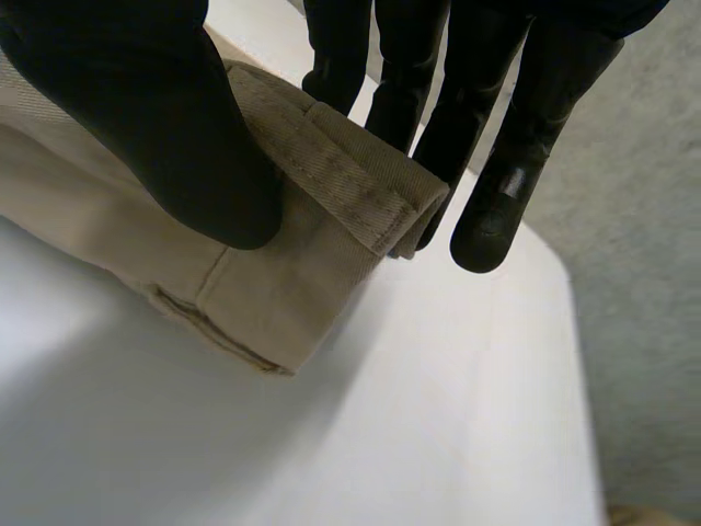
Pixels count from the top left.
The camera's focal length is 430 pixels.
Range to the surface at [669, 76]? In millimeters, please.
The surface at [669, 76] has a depth from the camera of 511mm.

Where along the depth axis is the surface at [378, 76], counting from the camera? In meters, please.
The surface at [378, 76] is at a depth of 0.633m.

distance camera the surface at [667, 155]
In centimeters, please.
Along the camera's viewing axis, the surface at [667, 155] is 54.5cm out.

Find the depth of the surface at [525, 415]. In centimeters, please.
The camera is separated from the surface at [525, 415] by 34.5cm.

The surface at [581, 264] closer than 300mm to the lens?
nope

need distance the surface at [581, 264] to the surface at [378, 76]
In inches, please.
Measured in 3D, the distance from the surface at [581, 264] to the surface at [378, 76] is 16.2in.

